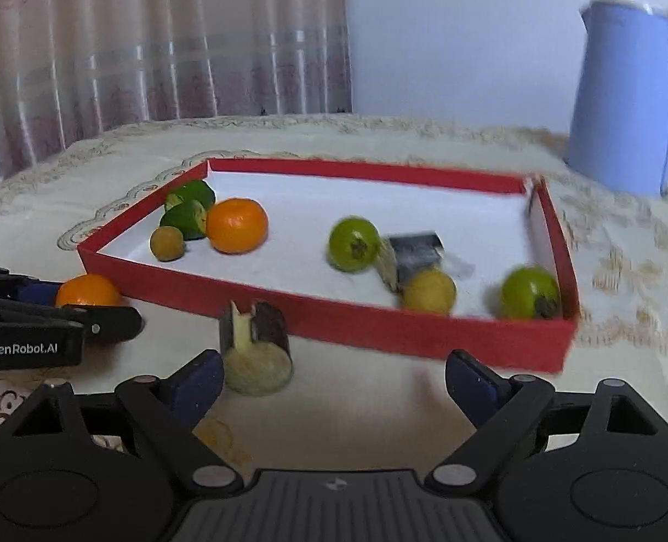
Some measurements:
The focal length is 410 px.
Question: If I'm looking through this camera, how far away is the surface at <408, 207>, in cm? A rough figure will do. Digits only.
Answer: 34

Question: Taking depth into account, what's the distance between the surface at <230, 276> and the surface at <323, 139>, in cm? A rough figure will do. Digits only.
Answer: 34

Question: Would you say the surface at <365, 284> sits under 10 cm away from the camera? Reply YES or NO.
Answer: NO

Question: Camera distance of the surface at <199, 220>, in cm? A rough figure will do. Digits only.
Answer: 31

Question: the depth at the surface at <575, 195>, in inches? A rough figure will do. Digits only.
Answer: 15

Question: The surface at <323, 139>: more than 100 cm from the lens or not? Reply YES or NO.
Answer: NO

